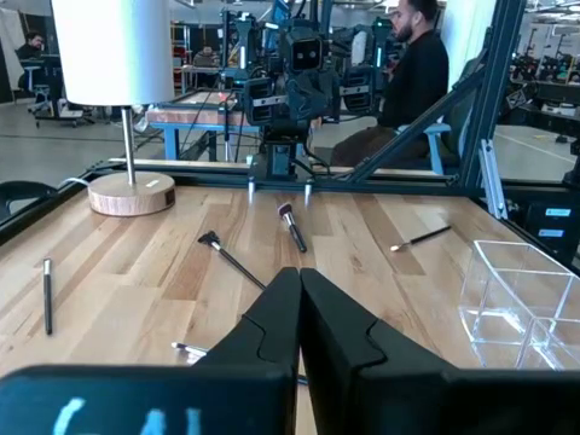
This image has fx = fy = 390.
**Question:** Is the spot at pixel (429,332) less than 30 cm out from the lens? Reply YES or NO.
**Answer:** NO

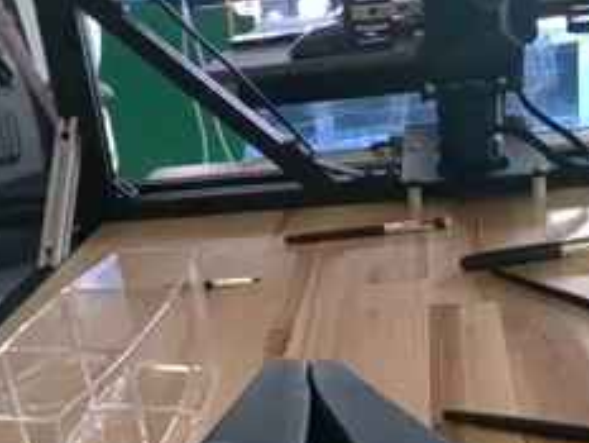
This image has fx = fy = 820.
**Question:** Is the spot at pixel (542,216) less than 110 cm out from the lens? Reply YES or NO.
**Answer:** YES

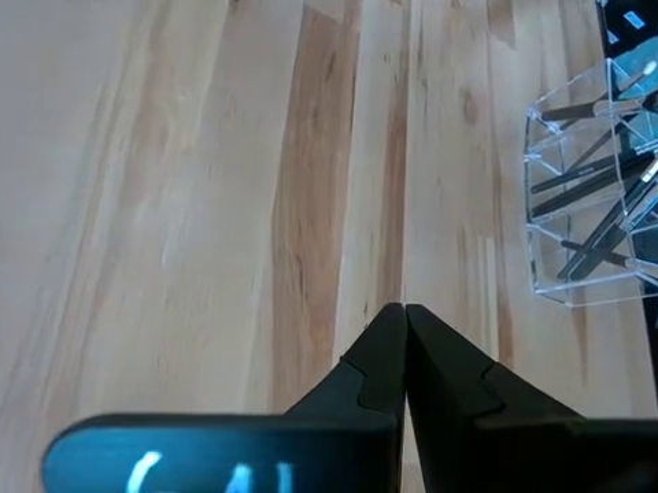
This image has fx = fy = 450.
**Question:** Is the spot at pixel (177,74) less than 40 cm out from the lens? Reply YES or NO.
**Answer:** YES

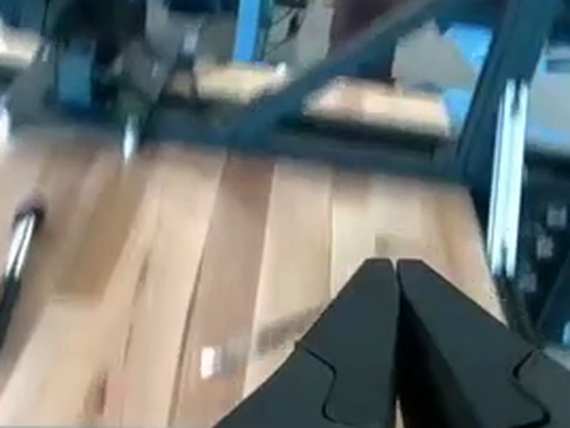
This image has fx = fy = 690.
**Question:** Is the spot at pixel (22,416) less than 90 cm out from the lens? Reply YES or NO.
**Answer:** YES

